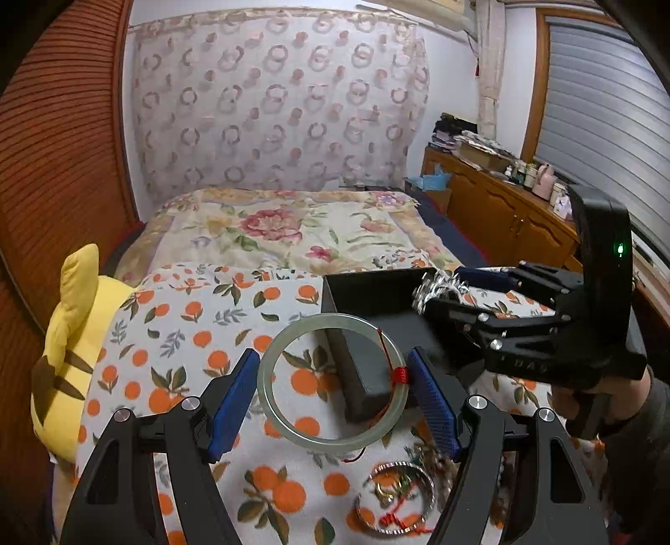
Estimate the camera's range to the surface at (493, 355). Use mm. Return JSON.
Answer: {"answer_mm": 121}
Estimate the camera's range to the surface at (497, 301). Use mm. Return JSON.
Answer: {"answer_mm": 332}
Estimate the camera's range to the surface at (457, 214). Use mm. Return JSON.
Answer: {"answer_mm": 1732}
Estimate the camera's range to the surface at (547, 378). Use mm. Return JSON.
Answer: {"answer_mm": 103}
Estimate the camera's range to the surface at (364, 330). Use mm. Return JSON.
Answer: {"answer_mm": 138}
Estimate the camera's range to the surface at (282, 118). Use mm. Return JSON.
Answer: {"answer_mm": 1580}
